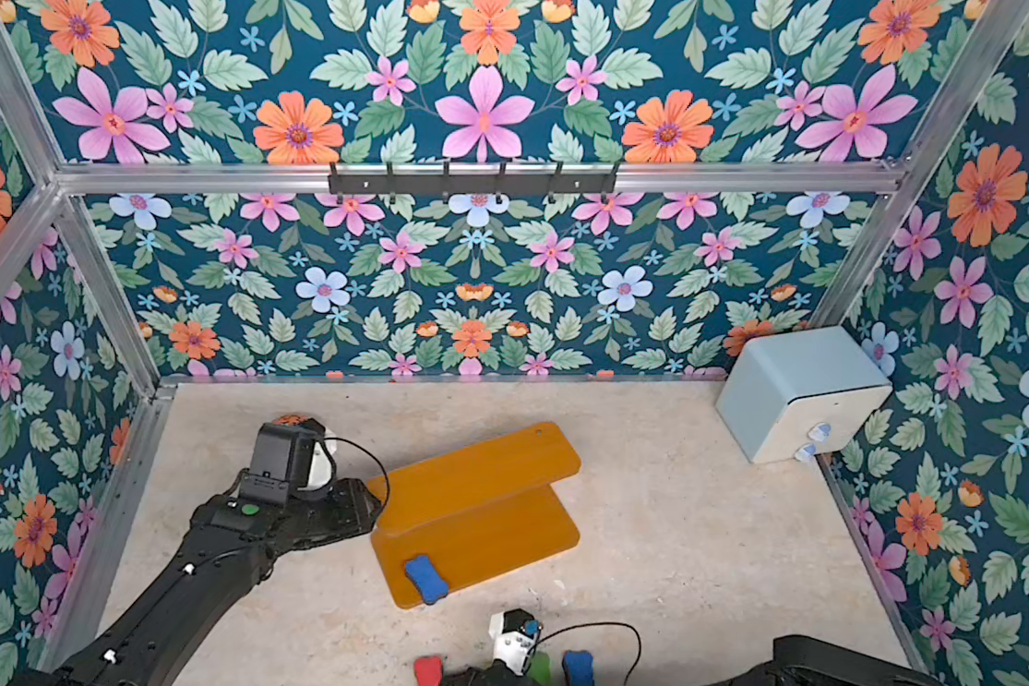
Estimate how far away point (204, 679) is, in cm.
89.3
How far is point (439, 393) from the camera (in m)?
1.22
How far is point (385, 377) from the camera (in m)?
1.25
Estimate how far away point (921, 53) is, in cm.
84.0
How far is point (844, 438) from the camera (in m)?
1.09
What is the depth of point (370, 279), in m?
1.11
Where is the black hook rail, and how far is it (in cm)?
(390, 183), 93.6 cm
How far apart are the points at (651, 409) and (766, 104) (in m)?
0.49
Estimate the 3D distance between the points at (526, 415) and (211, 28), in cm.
72.8
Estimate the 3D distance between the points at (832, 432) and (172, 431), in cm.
108.6
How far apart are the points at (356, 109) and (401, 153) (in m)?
0.09
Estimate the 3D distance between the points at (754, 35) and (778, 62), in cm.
5.5
